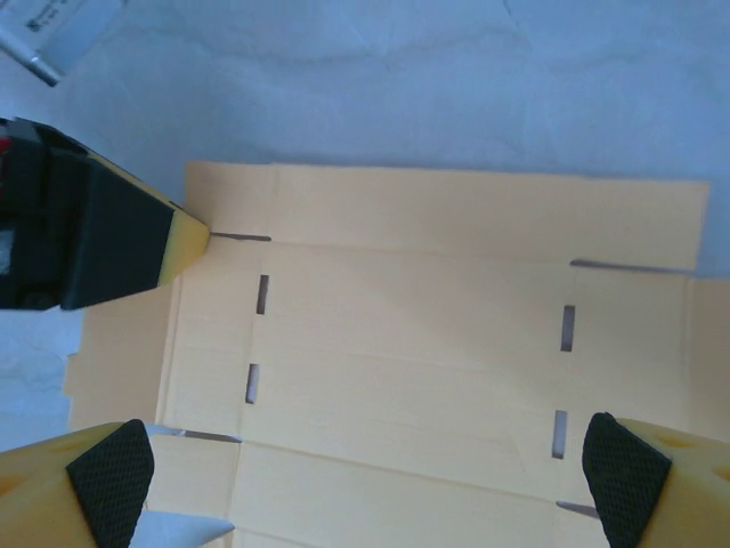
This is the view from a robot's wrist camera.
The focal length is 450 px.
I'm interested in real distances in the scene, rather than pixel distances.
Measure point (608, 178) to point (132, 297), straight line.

Straight line: 10.0 inches.

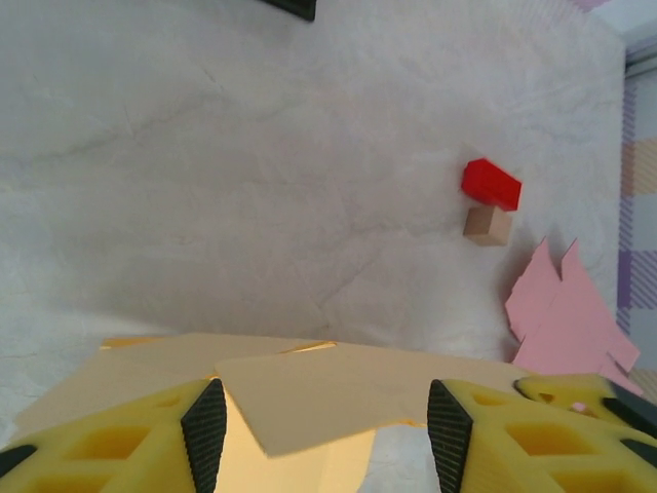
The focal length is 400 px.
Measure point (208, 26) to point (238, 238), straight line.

Straight line: 5.8 inches.

